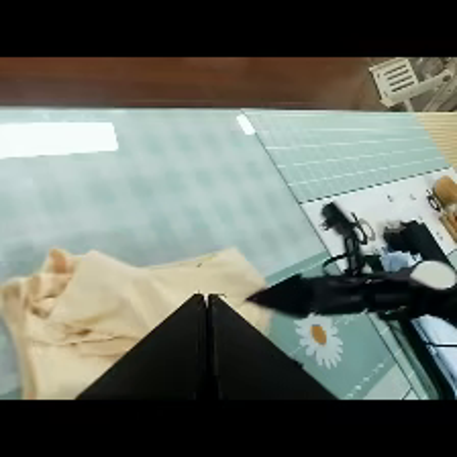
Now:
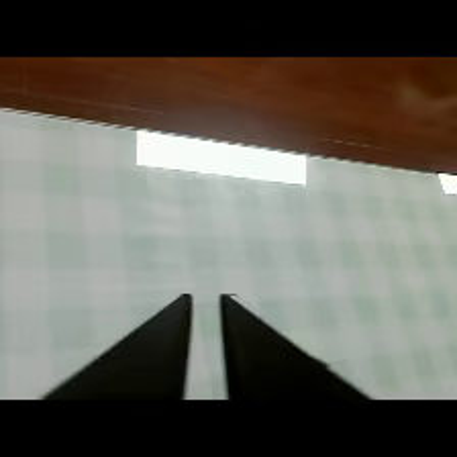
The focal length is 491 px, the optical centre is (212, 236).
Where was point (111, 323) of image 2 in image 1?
out of view
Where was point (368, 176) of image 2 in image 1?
[107, 119]
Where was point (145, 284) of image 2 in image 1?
out of view
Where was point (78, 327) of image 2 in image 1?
out of view
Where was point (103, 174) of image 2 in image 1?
out of view
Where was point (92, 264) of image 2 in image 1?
out of view
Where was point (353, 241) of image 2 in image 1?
[99, 181]
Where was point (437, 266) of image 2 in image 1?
[187, 189]
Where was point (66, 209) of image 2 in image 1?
out of view
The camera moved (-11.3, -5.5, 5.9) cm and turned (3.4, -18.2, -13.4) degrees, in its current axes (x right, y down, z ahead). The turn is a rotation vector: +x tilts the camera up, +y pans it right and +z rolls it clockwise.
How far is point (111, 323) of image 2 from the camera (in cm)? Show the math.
Same point in image 1: out of view, so can't triangulate
Estimated depth: about 47.0 cm
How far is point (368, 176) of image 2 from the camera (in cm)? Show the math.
Same point in image 1: (107, 119)
Lens distortion: small
Without the rotation = (107, 119) rotated by (-3.4, 18.2, 13.4) degrees = (290, 148)
Shift in x = 290 - 368 = -78 px
Pixels from centre = 290 - 212 = 78 px
Depth = (focal length * move right - pixels from centre * move ahead) / shift = (491 * (-11.3) - 78 * 5.9) / (-78) = (-5548.3 - 460.2) / (-78) = -6008.5 / (-78) = 77.0 cm
